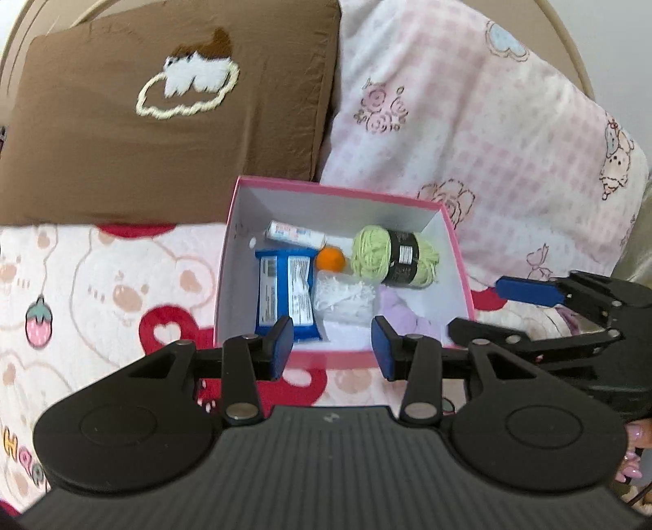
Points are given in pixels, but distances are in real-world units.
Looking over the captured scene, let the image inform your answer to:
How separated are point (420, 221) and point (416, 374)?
394 mm

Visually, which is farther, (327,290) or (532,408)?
(327,290)

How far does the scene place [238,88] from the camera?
32.7cm

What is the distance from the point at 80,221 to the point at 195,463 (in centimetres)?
49.6

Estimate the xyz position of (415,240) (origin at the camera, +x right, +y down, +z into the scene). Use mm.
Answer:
(120, -23, 413)

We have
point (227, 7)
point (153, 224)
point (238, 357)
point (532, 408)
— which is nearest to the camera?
point (532, 408)

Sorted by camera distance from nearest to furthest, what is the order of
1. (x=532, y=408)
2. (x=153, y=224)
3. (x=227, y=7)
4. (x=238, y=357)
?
(x=532, y=408) → (x=238, y=357) → (x=227, y=7) → (x=153, y=224)

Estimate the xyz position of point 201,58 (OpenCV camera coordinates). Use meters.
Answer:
(-0.163, -0.253, 0.306)

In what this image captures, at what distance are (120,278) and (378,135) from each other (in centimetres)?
42.1

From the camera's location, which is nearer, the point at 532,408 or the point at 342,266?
the point at 532,408

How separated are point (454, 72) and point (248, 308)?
40.9 centimetres

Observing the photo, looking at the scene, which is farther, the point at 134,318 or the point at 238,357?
the point at 134,318

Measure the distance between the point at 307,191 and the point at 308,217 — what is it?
0.06m

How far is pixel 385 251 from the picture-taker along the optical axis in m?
0.40

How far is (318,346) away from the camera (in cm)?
38.3

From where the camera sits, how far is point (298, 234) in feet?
1.36

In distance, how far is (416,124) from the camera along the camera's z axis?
367 mm

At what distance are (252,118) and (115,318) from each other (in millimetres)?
327

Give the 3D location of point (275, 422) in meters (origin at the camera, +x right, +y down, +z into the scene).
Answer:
(-0.011, 0.035, 0.057)

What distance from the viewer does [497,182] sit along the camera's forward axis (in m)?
0.39

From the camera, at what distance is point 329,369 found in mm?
370

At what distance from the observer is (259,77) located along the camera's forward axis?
325 mm

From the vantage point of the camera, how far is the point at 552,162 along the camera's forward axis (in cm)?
36.2
